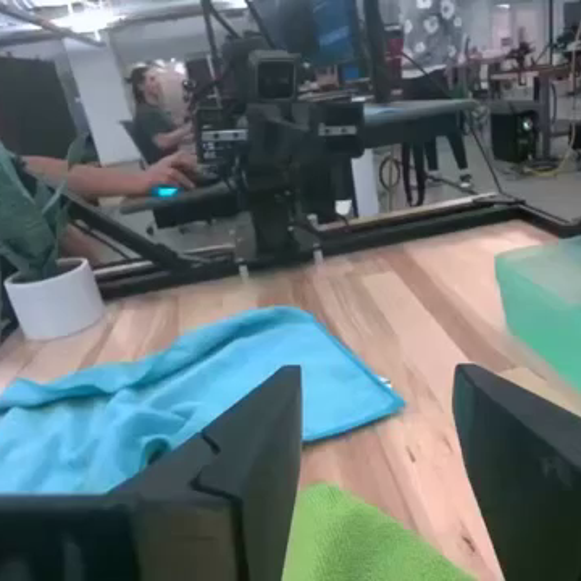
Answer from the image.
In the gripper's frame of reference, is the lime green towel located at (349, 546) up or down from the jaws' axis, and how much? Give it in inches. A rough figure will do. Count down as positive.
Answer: 7
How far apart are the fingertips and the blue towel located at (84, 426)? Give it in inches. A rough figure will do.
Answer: 16
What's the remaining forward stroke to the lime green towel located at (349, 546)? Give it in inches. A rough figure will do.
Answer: 5
